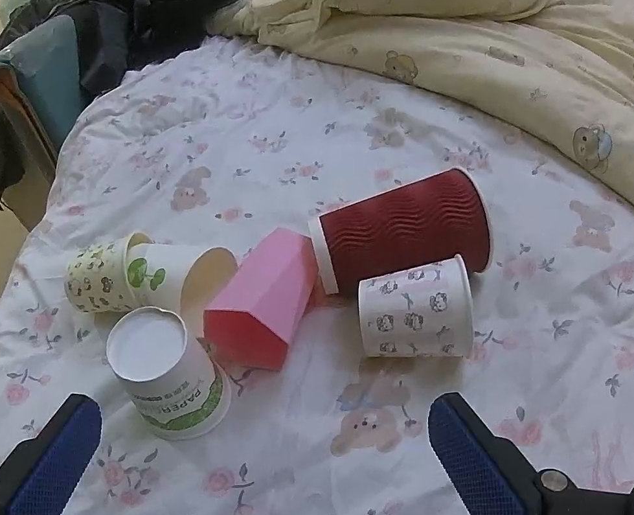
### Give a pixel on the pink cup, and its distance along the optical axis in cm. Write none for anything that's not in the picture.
265,297, 25 centimetres

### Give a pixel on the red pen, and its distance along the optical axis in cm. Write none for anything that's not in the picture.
none

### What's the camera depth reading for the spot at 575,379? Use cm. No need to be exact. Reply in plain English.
I'd say 23 centimetres.

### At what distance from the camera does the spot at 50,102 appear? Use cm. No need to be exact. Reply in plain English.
Looks like 52 centimetres.

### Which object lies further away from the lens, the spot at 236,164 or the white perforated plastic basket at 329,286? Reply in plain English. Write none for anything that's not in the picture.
none

